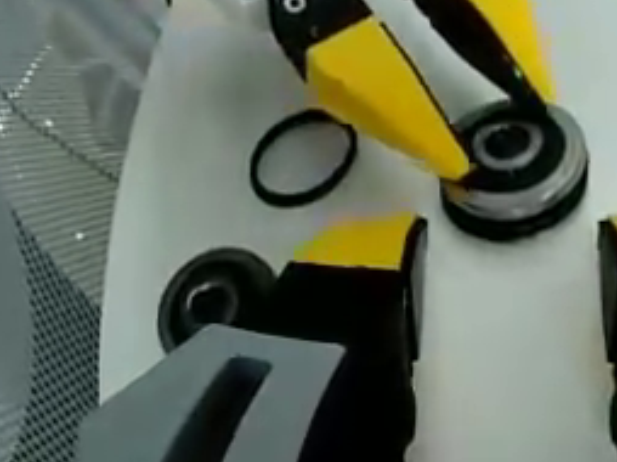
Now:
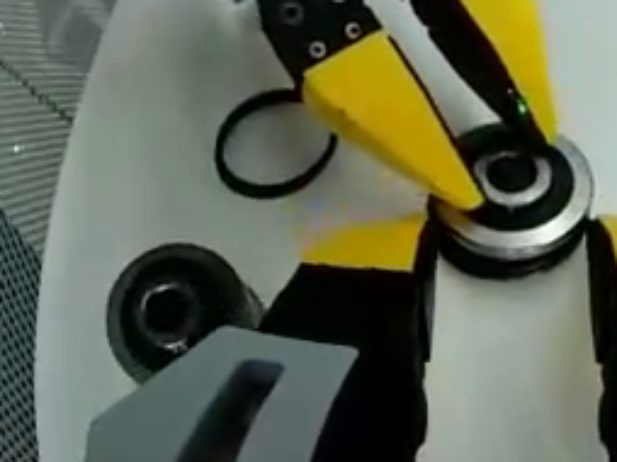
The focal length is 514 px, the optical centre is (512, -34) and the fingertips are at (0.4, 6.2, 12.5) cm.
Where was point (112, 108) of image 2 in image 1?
[156, 143]
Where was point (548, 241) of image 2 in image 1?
[546, 198]
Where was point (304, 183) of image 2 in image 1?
[330, 187]
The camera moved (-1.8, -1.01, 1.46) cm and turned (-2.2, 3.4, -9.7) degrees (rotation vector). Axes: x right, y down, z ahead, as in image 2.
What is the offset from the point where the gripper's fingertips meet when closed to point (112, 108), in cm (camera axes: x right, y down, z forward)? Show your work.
Same point in image 1: (156, 143)
Lens distortion: too large to triangulate
Depth by eye ~ 15.0 cm
Right of the camera ~ -15.6 cm
Down from the camera ~ 5.5 cm
Offset = (right, down, depth) - fingertips = (-15.6, 5.5, 15.0) - (0.4, 6.2, 12.5) = (-16.0, -0.7, 2.5) cm
Would the fingertips close on that exact spot? no
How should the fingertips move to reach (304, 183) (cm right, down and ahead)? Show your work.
Same point in image 1: (330, 187)
Lens distortion: too large to triangulate
Depth by eye ~ 13.4 cm
Right of the camera ~ -6.2 cm
Down from the camera ~ 6.4 cm
Offset = (right, down, depth) - fingertips = (-6.2, 6.4, 13.4) - (0.4, 6.2, 12.5) = (-6.6, 0.2, 0.9) cm
Would the fingertips close on that exact spot? no
